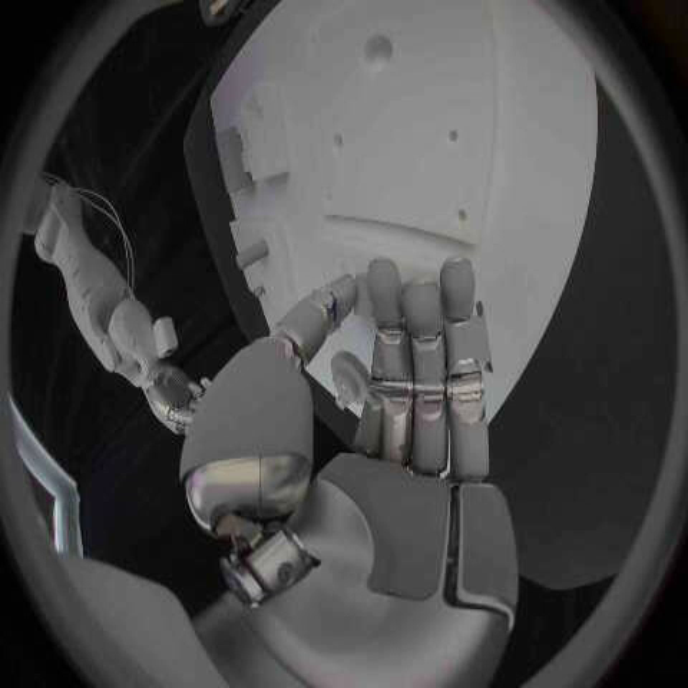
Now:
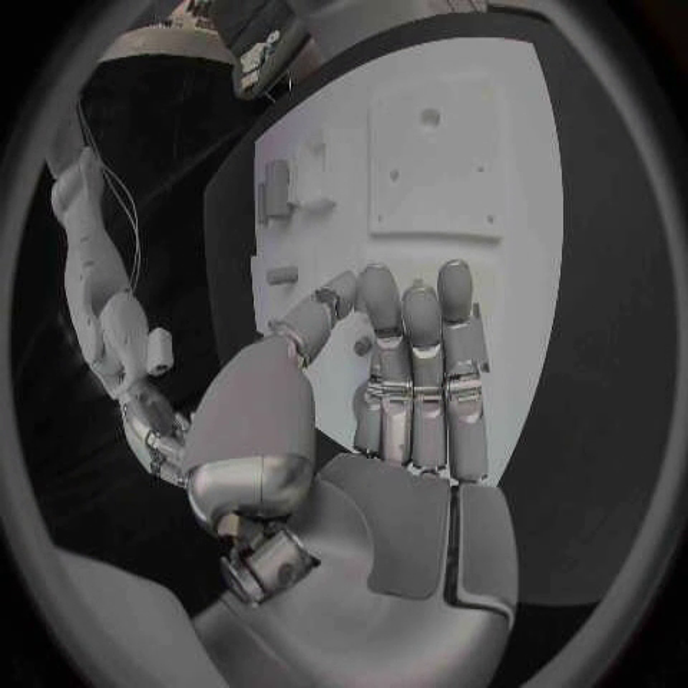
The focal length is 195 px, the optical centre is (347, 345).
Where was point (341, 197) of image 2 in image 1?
[293, 165]
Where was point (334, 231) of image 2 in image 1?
[293, 204]
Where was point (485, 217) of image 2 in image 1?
[456, 211]
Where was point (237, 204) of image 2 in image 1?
[210, 164]
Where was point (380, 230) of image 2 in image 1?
[333, 211]
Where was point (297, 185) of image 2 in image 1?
[250, 153]
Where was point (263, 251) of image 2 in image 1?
[239, 217]
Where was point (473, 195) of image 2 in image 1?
[444, 176]
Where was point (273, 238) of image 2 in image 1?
[244, 204]
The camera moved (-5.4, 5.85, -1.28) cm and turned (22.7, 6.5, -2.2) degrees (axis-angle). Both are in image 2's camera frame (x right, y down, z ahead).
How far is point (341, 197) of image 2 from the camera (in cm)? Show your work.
Same point in image 1: (293, 165)
Lens distortion: too large to triangulate
Depth by eye ~ 18.0 cm
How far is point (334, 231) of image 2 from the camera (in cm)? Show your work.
Same point in image 1: (293, 204)
Lens distortion: too large to triangulate
Depth by eye ~ 19.5 cm
